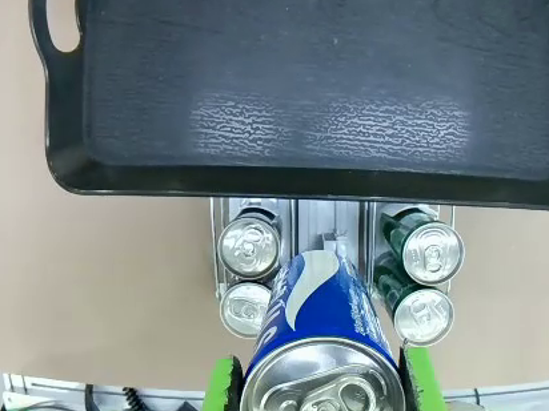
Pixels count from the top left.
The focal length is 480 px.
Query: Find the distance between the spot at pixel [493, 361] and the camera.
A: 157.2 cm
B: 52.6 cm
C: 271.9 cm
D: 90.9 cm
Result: B
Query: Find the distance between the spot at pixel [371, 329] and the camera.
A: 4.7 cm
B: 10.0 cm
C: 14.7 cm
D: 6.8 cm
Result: C
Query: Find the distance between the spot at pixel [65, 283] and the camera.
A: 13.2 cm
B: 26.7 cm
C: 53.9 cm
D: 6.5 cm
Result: C
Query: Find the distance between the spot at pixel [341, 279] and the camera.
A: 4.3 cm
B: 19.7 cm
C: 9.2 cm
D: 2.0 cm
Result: B
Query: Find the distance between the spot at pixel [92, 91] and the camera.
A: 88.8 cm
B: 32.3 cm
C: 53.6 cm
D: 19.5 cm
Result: B
